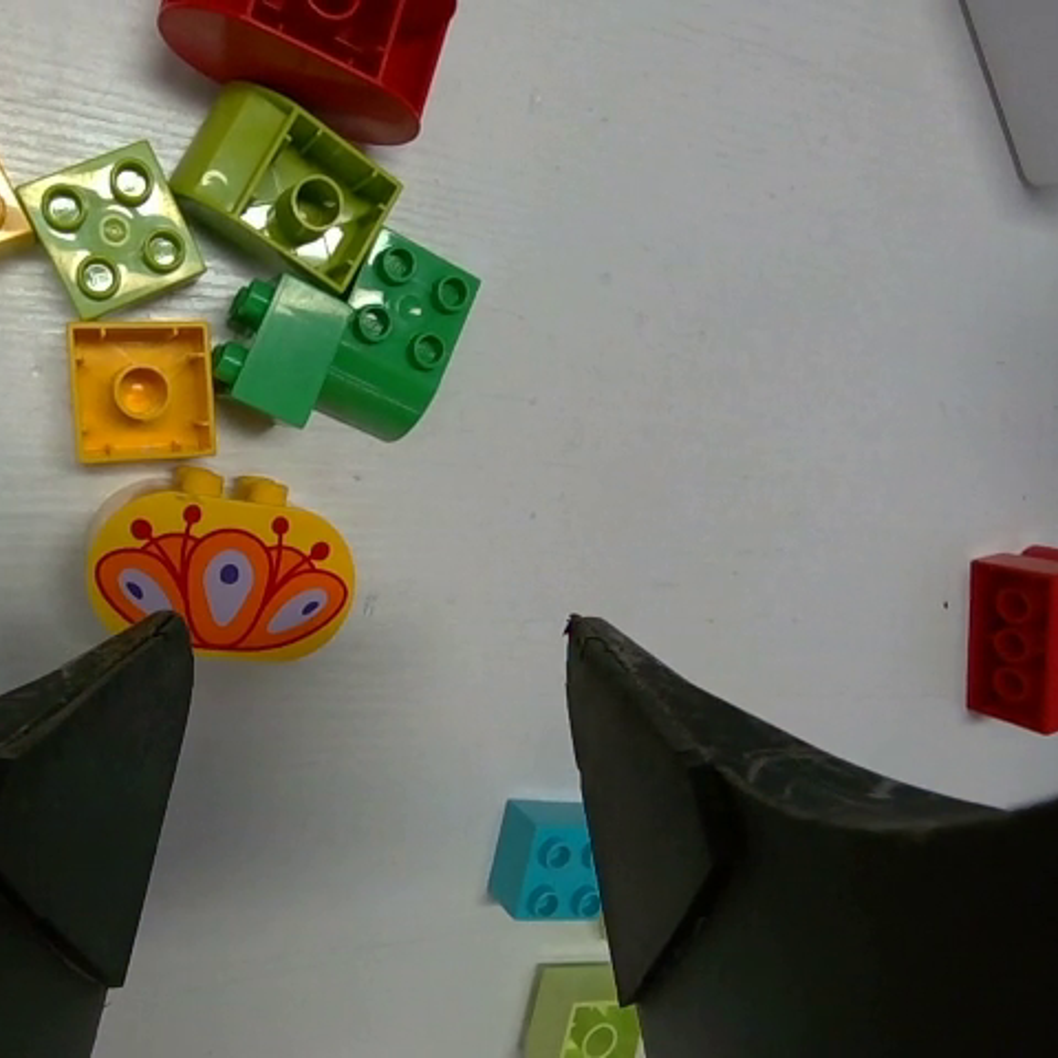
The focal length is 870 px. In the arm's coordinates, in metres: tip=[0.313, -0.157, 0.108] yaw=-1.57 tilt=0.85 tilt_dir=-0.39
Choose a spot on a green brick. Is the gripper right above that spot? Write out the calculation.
Green brick: pixel (106, 219)
Going straight down, the gripper lands at: (279, 578)
Gap right in the picture: about -0.037 m
Gap up in the picture: about 0.083 m
Picture right, in the arm's axes = (cos(yaw), sin(yaw)) = (cos(-1.57), sin(-1.57)) = (0.001, -1.000)
Picture up, in the arm's axes = (-sin(yaw), cos(yaw)) = (1.000, 0.001)
Move = gap right * picture right + gap up * picture up = -0.037 * (0.001, -1.000) + 0.083 * (1.000, 0.001) = (0.083, 0.037) m
Goal = tip + move = (0.313, -0.157) + (0.083, 0.037) = (0.396, -0.120) m
Length of the move = sqrt(0.083^2 + 0.037^2) = 0.091 m
Lined up (within 0.02 m)? 0.091 >= 0.02, so no
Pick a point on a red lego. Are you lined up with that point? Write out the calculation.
Red lego: pixel (358, 60)
Going straight down, the gripper lands at: (279, 578)
Gap right in the picture: about 0.016 m
Gap up in the picture: about 0.118 m
Picture right, in the arm's axes = (cos(yaw), sin(yaw)) = (cos(-1.57), sin(-1.57)) = (0.001, -1.000)
Picture up, in the arm's axes = (-sin(yaw), cos(yaw)) = (1.000, 0.001)
Move = gap right * picture right + gap up * picture up = 0.016 * (0.001, -1.000) + 0.118 * (1.000, 0.001) = (0.118, -0.016) m
Goal = tip + move = (0.313, -0.157) + (0.118, -0.016) = (0.431, -0.173) m
Length of the move = sqrt(0.118^2 + (-0.016)^2) = 0.119 m
Lined up (within 0.02 m)? 0.119 >= 0.02, so no
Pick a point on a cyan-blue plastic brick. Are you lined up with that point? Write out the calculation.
Cyan-blue plastic brick: pixel (543, 869)
Going straight down, the gripper lands at: (279, 578)
Gap right in the picture: about 0.084 m
Gap up in the picture: about -0.098 m
Picture right, in the arm's axes = (cos(yaw), sin(yaw)) = (cos(-1.57), sin(-1.57)) = (0.001, -1.000)
Picture up, in the arm's axes = (-sin(yaw), cos(yaw)) = (1.000, 0.001)
Move = gap right * picture right + gap up * picture up = 0.084 * (0.001, -1.000) + (-0.098) * (1.000, 0.001) = (-0.098, -0.084) m
Goal = tip + move = (0.313, -0.157) + (-0.098, -0.084) = (0.215, -0.241) m
Length of the move = sqrt((-0.098)^2 + (-0.084)^2) = 0.129 m
Lined up (within 0.02 m)? 0.129 >= 0.02, so no
